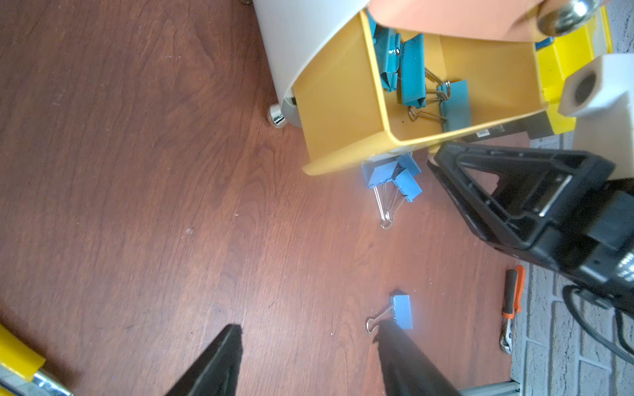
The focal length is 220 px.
1. How far back from the lens is the lone blue clip at pixel x=401, y=309, in centimetres? Roughly is fine. Digits only.
34
2. Is it the surface at x=166, y=290 or the surface at x=329, y=181 that's closer to the camera?
surface at x=166, y=290
3. Is the surface at x=103, y=345 nearer than 8.5 centimeters to the camera or not?
No.
4. Give me the depth of the surface at x=548, y=309. In centimetres, please. Roughly is fine. Digits only.
56
5. Give me the range from the camera to the surface at x=389, y=70. In centimetres, please. Roughly is fine. Digits only.
22
6. Need the camera-distance difference: the surface at x=269, y=179 minus the surface at x=152, y=206. In centimetres, please. Roughly is fine. Digits only.
6
